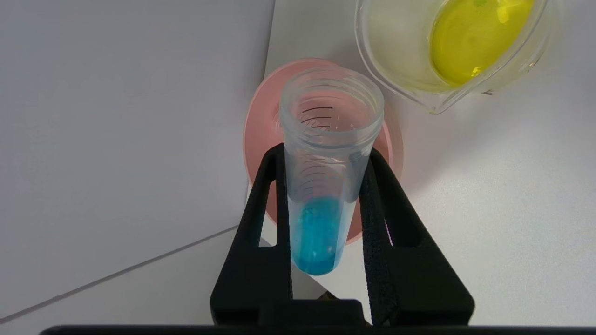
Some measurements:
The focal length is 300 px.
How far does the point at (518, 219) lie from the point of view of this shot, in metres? 0.220 m
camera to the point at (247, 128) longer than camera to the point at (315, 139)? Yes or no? yes
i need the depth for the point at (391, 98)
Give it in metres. 0.268 m
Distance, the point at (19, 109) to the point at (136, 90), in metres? 0.079 m
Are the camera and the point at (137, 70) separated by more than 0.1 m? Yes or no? yes
